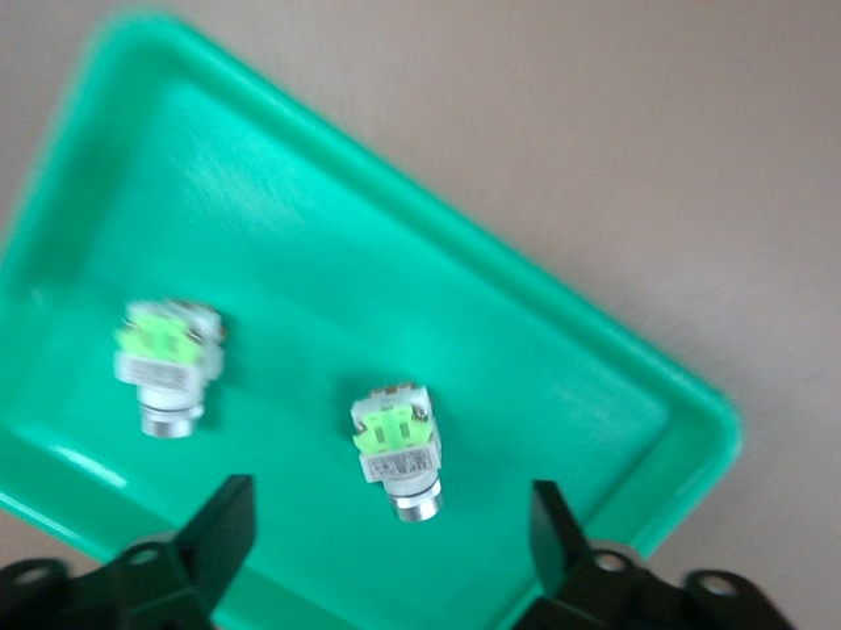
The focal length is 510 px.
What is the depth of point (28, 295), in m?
0.240
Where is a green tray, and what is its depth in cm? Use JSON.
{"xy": [327, 236], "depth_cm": 24.2}
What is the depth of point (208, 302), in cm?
25.2
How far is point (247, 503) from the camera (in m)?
0.148
